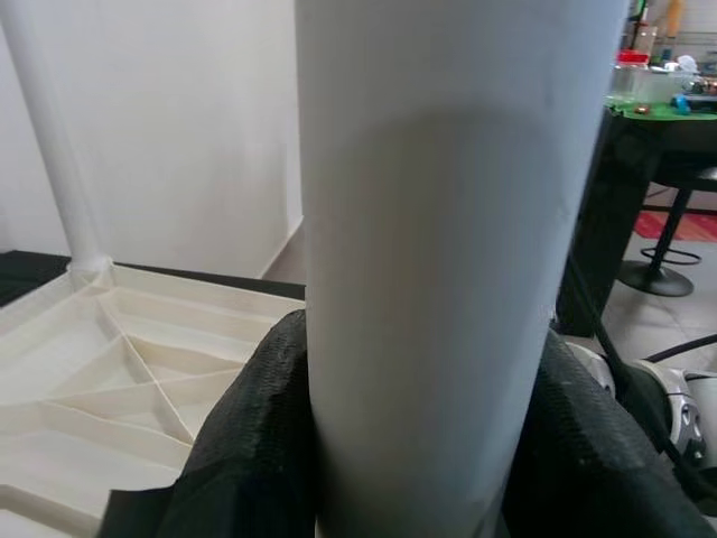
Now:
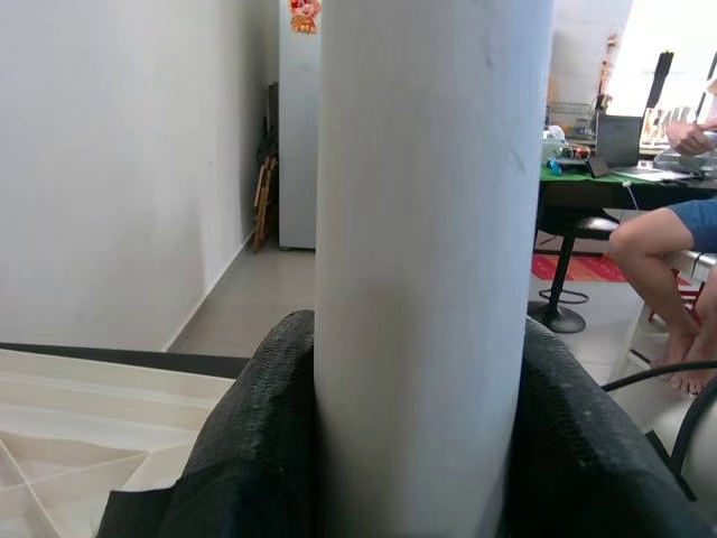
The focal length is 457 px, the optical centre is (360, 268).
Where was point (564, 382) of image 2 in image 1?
on the gripper
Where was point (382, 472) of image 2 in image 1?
moved
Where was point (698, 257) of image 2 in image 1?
out of view
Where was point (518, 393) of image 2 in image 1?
on the gripper
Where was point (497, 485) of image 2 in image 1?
on the gripper
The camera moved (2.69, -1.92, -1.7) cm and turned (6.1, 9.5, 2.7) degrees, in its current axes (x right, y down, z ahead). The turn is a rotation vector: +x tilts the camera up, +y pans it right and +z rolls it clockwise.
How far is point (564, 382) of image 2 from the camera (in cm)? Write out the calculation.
In image 1: it moves with the camera, so can't triangulate
Estimated depth ~ 6.4 cm
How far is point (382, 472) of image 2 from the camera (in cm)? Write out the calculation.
In image 1: it moved, so can't triangulate
Estimated depth ~ 6.1 cm
